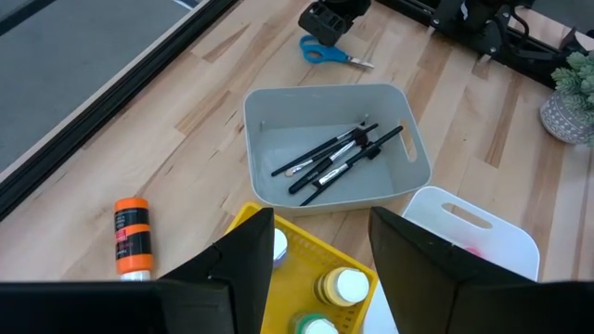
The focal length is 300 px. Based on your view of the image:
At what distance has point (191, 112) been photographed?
16.15 inches

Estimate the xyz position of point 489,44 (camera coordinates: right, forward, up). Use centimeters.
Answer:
(32.7, 50.9, 21.6)

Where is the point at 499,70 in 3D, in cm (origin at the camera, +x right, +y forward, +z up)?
(35.3, 52.3, 17.6)

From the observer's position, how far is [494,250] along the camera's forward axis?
0.347 meters

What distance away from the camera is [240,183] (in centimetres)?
37.8

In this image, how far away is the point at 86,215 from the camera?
1.109 ft

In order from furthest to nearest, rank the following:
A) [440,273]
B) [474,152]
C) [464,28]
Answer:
[464,28], [474,152], [440,273]

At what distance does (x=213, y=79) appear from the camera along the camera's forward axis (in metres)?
0.438

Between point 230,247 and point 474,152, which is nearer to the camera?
point 230,247

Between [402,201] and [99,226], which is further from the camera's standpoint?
[402,201]

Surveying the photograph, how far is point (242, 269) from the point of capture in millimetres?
64

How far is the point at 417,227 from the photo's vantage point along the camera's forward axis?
8.6 centimetres

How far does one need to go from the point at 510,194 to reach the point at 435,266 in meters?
0.447

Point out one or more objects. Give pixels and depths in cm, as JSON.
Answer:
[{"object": "orange bottle", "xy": [131, 236], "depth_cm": 30.5}]

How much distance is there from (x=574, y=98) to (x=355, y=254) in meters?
0.374

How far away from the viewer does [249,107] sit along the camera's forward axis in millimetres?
341

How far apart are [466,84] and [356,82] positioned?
0.627 ft

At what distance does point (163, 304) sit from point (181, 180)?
1.176ft
